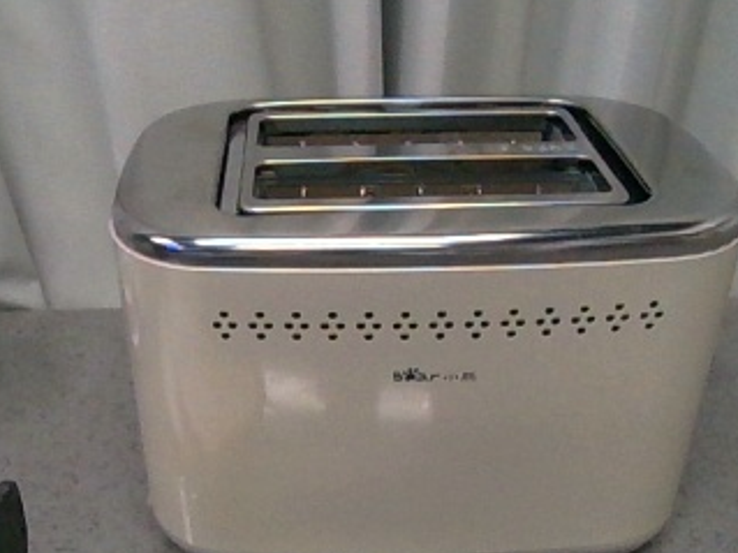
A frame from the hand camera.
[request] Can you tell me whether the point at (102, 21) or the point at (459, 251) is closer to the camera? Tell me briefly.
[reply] The point at (459, 251).
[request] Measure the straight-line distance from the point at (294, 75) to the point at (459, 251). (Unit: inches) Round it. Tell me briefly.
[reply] Close to 11 in.
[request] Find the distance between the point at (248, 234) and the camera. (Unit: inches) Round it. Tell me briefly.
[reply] Approximately 13 in.
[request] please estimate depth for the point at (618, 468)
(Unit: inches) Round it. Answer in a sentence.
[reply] It's roughly 16 in from the lens.
